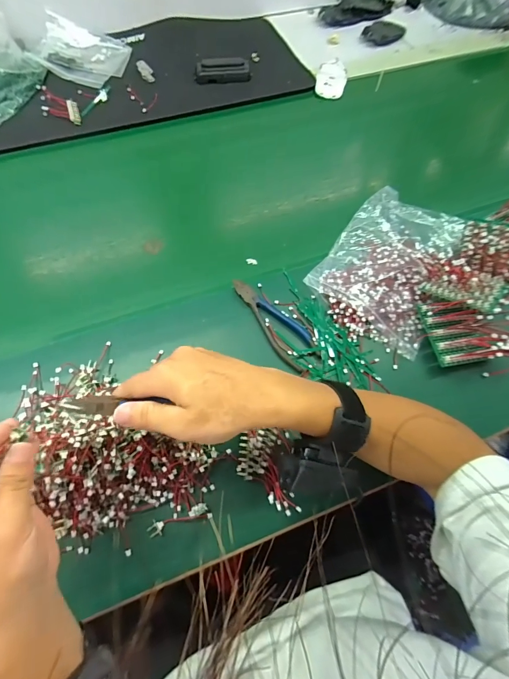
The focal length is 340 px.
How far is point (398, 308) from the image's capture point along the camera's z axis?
1.459 ft

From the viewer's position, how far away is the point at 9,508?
22.1 cm

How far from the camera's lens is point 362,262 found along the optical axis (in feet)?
1.552

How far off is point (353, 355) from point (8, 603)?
38.1cm

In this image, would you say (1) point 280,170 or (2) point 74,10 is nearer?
(1) point 280,170

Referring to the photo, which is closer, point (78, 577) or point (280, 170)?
point (78, 577)

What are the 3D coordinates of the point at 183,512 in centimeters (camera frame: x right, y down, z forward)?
(-7.4, 18.1, 35.6)

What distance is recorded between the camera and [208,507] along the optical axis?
359 mm

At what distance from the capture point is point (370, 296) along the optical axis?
0.439m

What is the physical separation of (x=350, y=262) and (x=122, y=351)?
0.328 m

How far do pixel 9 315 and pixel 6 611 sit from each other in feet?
3.204

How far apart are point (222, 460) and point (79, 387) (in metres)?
0.183

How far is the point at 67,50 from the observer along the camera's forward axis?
0.698 metres

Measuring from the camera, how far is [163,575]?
0.343m

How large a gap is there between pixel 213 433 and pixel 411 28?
41.09 inches

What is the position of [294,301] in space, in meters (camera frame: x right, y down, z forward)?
(0.054, -0.051, 0.457)

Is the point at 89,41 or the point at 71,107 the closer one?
the point at 71,107

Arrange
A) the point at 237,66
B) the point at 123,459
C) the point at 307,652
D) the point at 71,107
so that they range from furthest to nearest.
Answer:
the point at 237,66 → the point at 71,107 → the point at 307,652 → the point at 123,459

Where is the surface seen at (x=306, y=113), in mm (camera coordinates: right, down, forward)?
(100, -432, 649)

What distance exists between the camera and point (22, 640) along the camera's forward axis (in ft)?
0.726

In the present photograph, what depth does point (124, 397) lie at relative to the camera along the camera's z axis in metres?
0.277

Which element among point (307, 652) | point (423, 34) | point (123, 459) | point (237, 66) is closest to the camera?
point (123, 459)

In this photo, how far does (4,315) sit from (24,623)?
0.979 meters
